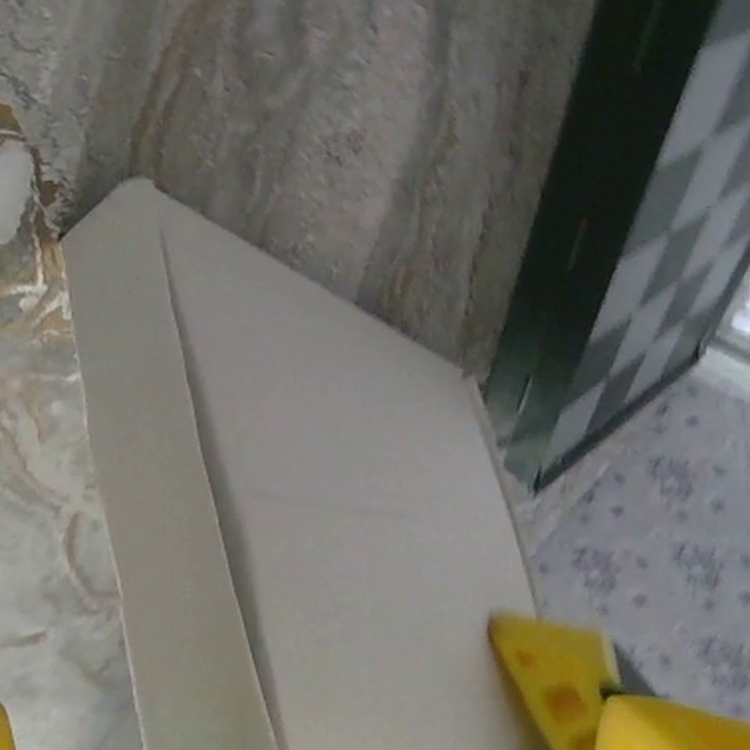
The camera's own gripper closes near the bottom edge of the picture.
Prompt: Say whether the box near (324,592) is less than 50 mm from the pincer tips. Format: JSON
Response: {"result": false}

Prompt: I want to know the distance between the gripper fingertips and the board near (745,171). Report lengths in millimeters. Format: JSON
Response: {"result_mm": 361}

